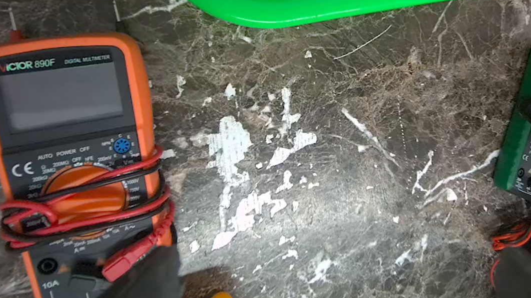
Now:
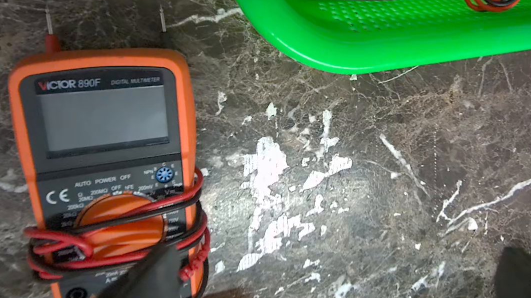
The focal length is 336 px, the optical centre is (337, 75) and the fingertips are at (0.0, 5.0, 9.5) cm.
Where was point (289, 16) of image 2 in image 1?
out of view
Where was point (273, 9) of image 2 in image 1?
out of view
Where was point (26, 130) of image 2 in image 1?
out of view
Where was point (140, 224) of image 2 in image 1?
[101, 193]
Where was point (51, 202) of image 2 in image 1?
[16, 175]
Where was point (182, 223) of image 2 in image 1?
[143, 192]
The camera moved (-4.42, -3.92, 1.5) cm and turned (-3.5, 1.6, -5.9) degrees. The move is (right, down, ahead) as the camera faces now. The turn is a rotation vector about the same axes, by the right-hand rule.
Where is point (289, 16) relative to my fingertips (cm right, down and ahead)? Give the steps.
Same point in image 1: out of view, so can't triangulate
Estimated depth ≈ 15.3 cm
Right of the camera ≈ -2.2 cm
Down from the camera ≈ -2.5 cm
Offset = (right, down, depth) - fingertips = (-2.2, -2.5, 15.3) - (0.0, 5.0, 9.5) = (-2.2, -7.5, 5.8) cm
Would closing now pinch that exact spot? no
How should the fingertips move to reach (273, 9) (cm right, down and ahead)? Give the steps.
Same point in image 1: out of view, so can't triangulate
Estimated depth ≈ 14.9 cm
Right of the camera ≈ -2.8 cm
Down from the camera ≈ -2.7 cm
Offset = (right, down, depth) - fingertips = (-2.8, -2.7, 14.9) - (0.0, 5.0, 9.5) = (-2.8, -7.7, 5.4) cm
Would closing now pinch that exact spot? no
